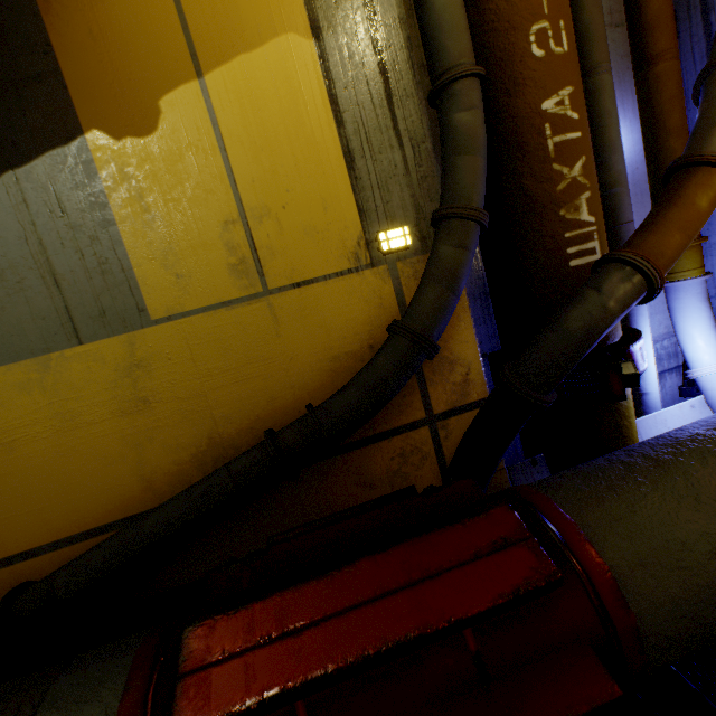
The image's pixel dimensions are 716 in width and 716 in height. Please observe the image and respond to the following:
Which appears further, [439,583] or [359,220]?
[359,220]

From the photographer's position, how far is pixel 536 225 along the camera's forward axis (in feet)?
7.06

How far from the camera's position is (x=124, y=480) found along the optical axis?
6.81 ft

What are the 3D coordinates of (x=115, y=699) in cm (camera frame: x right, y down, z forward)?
(-78, 110, 115)

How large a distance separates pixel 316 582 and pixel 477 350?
5.48 ft

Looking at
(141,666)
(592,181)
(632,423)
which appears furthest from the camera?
(632,423)

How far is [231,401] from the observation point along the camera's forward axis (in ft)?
6.99

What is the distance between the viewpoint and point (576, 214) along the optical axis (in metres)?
2.10

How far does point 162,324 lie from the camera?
2.02 metres

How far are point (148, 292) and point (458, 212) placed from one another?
1.77 metres

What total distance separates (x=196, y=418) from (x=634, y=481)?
7.19 feet

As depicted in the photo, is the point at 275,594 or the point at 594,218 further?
the point at 594,218

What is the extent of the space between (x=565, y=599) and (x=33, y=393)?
2646mm

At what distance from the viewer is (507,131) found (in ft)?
6.86

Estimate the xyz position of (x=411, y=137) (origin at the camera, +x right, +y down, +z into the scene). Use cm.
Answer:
(32, -133, 215)

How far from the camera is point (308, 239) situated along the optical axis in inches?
83.1

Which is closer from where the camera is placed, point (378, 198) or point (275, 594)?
point (275, 594)

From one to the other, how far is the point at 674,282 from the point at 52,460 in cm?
432

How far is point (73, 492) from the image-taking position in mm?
2031

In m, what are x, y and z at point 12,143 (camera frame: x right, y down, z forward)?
(-1.75, -1.08, 1.81)

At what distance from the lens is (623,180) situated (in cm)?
247

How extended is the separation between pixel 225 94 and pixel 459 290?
167 cm

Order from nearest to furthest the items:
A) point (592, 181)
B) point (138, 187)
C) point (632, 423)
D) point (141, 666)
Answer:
point (141, 666) → point (138, 187) → point (592, 181) → point (632, 423)
